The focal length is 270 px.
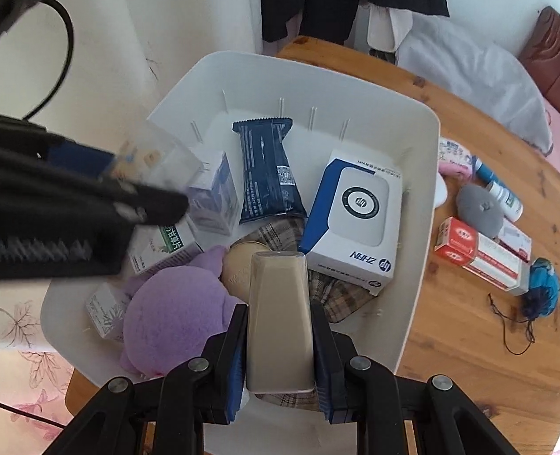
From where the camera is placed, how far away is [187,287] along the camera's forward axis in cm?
17.5

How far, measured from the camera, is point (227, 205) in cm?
22.4

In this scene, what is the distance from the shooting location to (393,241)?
0.678ft

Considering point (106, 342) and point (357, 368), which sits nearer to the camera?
point (357, 368)

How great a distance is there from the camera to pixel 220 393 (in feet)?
0.217

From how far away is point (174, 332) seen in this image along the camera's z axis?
15.4 centimetres

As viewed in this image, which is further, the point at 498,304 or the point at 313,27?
the point at 313,27

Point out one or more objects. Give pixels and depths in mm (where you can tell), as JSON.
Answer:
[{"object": "round wooden counter", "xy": [475, 349], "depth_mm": 205}, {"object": "shiny gold box", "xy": [280, 319], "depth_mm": 96}, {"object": "small white bottle", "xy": [506, 197], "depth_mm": 243}, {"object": "plaid cloth", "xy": [338, 292], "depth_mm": 212}, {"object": "big white bin", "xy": [417, 178], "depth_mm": 218}, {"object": "cup", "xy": [153, 156]}]

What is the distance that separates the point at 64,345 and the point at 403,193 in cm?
32.9

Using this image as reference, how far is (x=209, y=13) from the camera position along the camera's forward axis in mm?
250

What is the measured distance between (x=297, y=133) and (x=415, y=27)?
0.645m

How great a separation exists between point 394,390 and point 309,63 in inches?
16.44

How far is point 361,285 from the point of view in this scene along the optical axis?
0.211 m

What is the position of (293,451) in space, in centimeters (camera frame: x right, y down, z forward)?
(1.0, 16.3, 14.9)

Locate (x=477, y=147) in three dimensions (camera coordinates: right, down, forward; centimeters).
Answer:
(28.4, -11.9, 30.5)

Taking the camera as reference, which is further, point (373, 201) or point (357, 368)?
point (373, 201)

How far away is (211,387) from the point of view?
0.069 m

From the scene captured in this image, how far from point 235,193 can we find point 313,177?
78 mm
